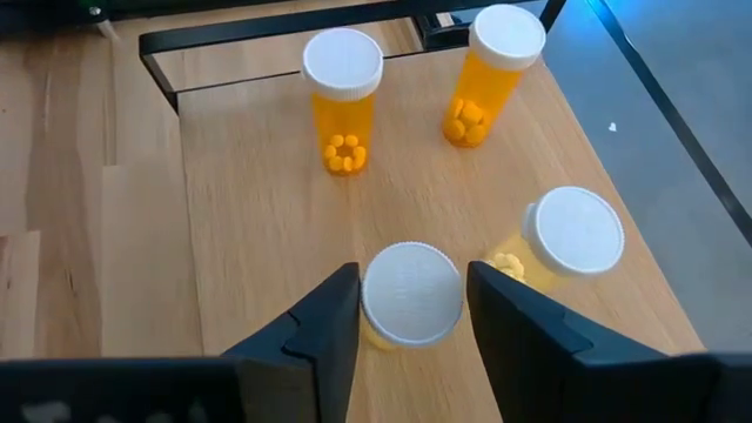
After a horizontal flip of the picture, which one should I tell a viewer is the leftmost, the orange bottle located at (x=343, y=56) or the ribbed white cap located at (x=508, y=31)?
the ribbed white cap
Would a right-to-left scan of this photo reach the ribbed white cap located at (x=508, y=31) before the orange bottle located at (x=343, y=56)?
yes
